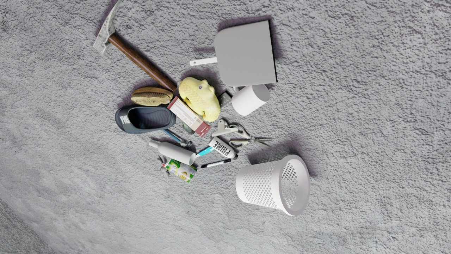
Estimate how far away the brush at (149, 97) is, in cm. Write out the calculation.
Edge pixels: (131, 95), (172, 98)
Real span across the line of sight ≈ 14.1 cm
Span in the image = sqrt((172 - 131)^2 + (98 - 95)^2) = 41 px
Focal length ≈ 320 px
Depth = focal length * real span / span in the image = 320 * 14.1 / 41 = 110.0 cm
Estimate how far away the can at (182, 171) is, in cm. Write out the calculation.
Edge pixels: (165, 163), (192, 178)
Real span across the line of sight ≈ 12.8 cm
Span in the image = sqrt((192 - 165)^2 + (178 - 163)^2) = 31 px
Depth = focal length * real span / span in the image = 320 * 12.8 / 31 = 132.1 cm
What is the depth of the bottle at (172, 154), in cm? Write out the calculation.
Edge pixels: (148, 142), (194, 160)
Real span across the line of sight ≈ 19.5 cm
Span in the image = sqrt((194 - 148)^2 + (160 - 142)^2) = 49 px
Depth = focal length * real span / span in the image = 320 * 19.5 / 49 = 127.3 cm
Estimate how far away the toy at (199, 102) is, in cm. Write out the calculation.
Edge pixels: (183, 79), (219, 116)
Real span across the line of sight ≈ 16.5 cm
Span in the image = sqrt((219 - 183)^2 + (116 - 79)^2) = 52 px
Depth = focal length * real span / span in the image = 320 * 16.5 / 52 = 101.5 cm
